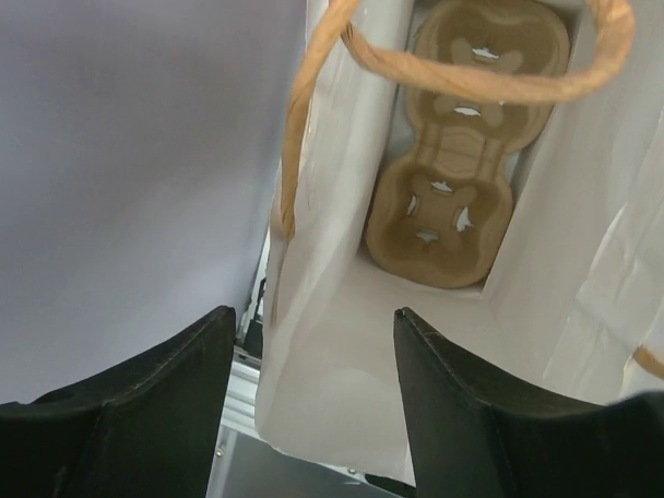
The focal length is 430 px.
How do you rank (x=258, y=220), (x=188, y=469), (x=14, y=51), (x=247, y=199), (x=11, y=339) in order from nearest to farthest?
(x=188, y=469) < (x=14, y=51) < (x=11, y=339) < (x=247, y=199) < (x=258, y=220)

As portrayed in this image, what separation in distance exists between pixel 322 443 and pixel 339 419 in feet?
0.045

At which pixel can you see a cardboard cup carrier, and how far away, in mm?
(459, 177), 361 mm

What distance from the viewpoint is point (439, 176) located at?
365mm

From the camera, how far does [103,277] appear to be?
0.225 metres

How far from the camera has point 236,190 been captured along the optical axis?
35.6cm

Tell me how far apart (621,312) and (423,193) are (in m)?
0.239

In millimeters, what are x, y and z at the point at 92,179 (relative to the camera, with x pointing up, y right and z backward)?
(32, -109, -194)

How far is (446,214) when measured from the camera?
1.243 ft

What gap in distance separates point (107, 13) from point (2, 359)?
0.491ft

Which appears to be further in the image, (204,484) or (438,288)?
(438,288)

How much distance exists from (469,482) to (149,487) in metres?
0.056

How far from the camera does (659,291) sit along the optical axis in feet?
0.437

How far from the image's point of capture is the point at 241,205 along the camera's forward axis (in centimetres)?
37.7

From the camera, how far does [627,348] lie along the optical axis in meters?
0.143

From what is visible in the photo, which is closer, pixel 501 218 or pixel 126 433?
pixel 126 433

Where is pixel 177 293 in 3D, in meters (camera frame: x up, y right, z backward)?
(-0.033, -0.114, -0.315)

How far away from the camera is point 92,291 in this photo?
0.220 m
